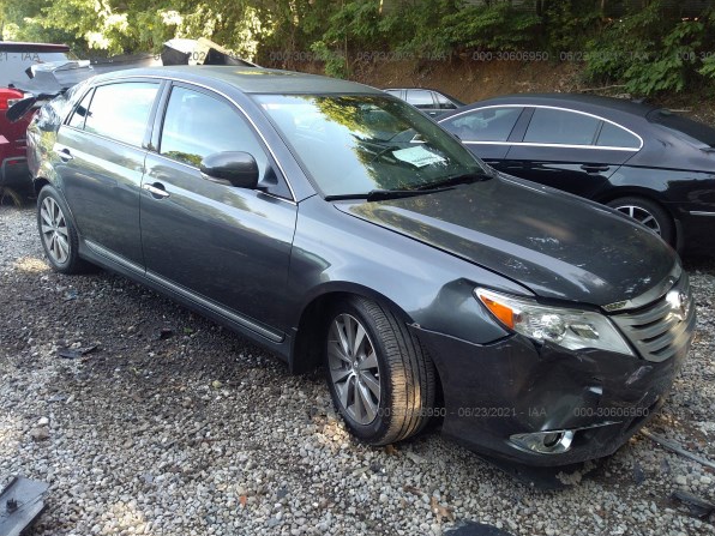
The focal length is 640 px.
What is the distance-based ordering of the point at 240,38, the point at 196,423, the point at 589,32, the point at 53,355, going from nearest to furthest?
the point at 196,423 → the point at 53,355 → the point at 589,32 → the point at 240,38

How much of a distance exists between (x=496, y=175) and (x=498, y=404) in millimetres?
1828

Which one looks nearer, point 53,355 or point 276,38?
point 53,355

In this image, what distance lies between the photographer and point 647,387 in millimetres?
2697

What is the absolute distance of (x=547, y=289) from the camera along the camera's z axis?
2.60m

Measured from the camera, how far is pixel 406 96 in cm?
1250

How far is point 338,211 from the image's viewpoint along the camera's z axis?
124 inches

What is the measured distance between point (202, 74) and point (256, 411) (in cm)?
213

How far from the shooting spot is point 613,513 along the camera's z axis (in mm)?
2717

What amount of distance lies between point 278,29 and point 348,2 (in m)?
2.19

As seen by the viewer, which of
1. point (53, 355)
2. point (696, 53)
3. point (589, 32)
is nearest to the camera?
point (53, 355)

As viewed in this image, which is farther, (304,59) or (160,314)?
(304,59)

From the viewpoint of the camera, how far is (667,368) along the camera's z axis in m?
2.79

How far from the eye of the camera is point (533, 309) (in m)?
2.56

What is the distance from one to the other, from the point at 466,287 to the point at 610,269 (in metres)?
0.69

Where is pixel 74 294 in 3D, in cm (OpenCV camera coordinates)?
(-220, 21, 499)

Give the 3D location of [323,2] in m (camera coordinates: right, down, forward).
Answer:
(-0.98, -7.63, 18.29)

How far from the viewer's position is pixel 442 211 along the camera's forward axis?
319 cm

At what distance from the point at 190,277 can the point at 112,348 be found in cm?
82

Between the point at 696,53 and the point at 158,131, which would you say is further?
the point at 696,53

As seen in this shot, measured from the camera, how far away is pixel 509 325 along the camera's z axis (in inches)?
101

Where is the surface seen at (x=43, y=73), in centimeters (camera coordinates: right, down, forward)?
(-366, -227, 745)

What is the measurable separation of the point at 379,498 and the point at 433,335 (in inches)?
30.8
